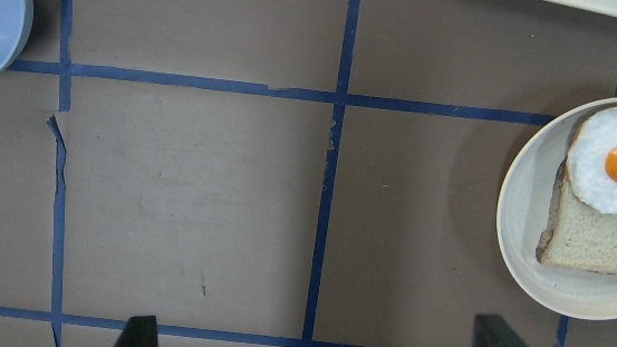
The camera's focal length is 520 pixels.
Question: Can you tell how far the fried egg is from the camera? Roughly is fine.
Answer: 43 cm

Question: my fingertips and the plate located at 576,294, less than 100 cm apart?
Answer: yes

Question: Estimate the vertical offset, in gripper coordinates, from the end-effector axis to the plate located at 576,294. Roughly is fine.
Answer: down by 11 cm

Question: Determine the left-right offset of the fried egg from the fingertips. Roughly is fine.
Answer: right by 26 cm

